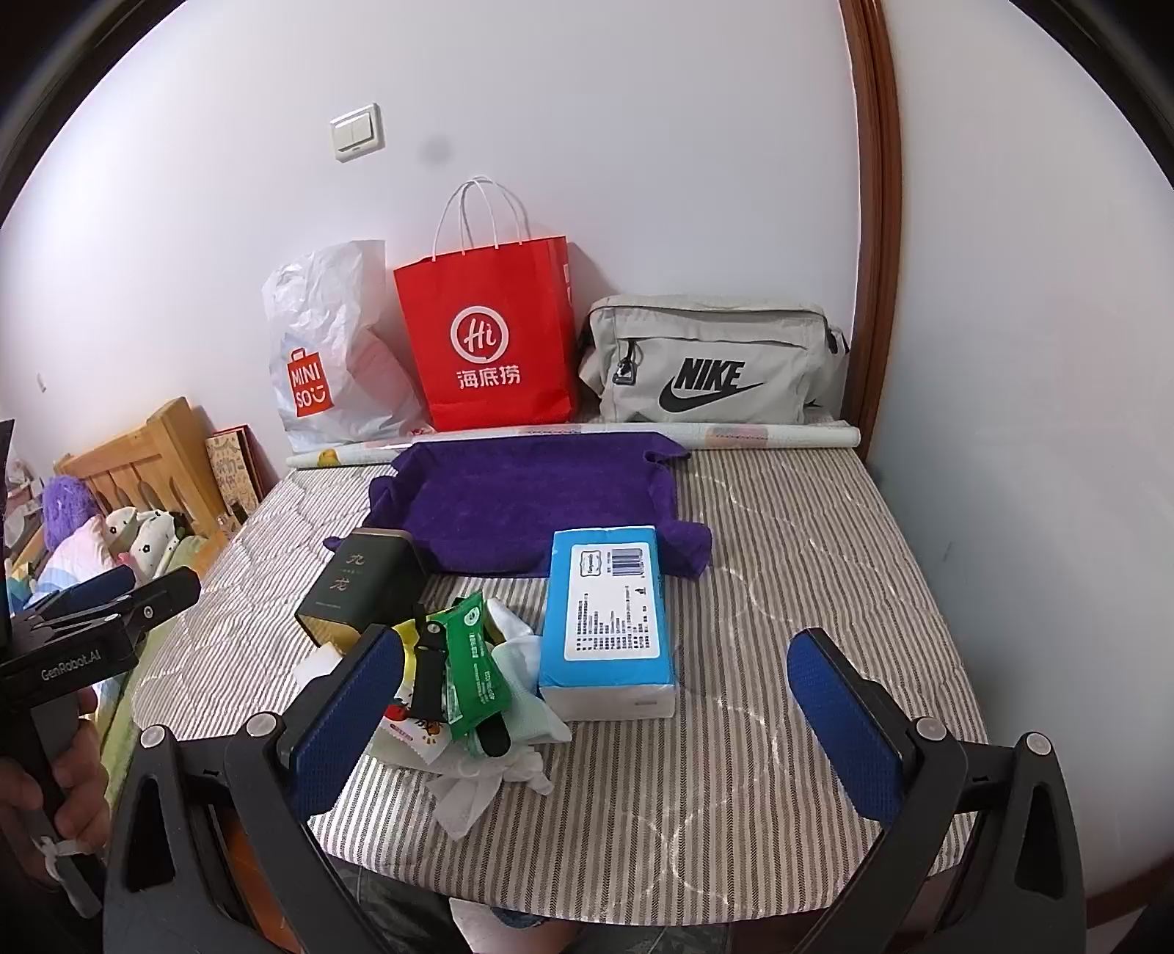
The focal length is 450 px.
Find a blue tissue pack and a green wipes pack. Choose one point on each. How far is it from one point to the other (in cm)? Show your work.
Blue tissue pack: at (608, 616), depth ≈ 31.8 cm
Green wipes pack: at (473, 664), depth ≈ 30.8 cm
Gap across the image ≈ 10.5 cm
Depth gap = 31.8 − 30.8 = 1.0 cm
Straight-line distance = √(gap across the image² + depth gap²) = √(10.5² + 1.0²) = 10.5 cm
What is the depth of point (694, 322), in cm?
56.2
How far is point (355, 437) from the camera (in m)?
0.627
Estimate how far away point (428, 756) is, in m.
0.259
